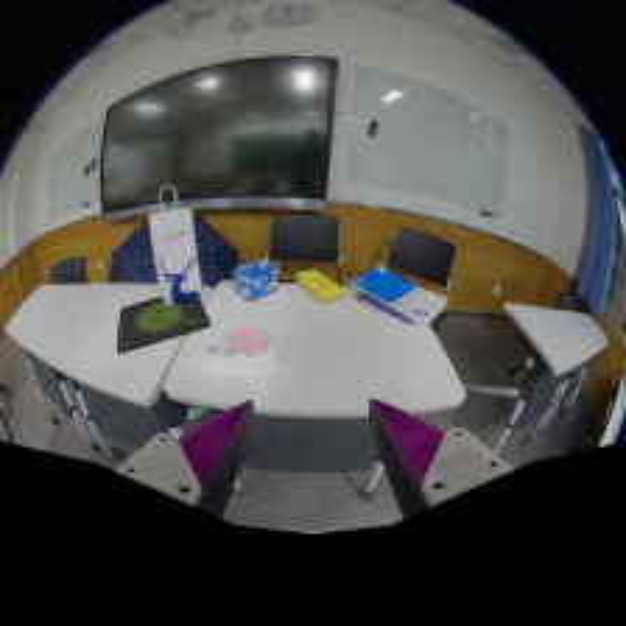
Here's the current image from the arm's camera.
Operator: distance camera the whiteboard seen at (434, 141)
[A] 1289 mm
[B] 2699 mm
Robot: A
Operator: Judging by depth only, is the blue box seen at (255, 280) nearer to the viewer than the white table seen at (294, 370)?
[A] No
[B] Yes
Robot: A
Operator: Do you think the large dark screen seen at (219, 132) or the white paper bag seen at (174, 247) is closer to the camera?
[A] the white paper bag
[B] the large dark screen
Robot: A
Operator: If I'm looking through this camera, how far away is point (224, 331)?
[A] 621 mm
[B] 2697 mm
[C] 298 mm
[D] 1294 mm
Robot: A
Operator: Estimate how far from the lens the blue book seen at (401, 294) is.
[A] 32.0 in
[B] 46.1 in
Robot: A
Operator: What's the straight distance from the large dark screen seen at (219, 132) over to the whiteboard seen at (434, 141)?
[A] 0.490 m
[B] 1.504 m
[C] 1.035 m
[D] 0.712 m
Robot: B
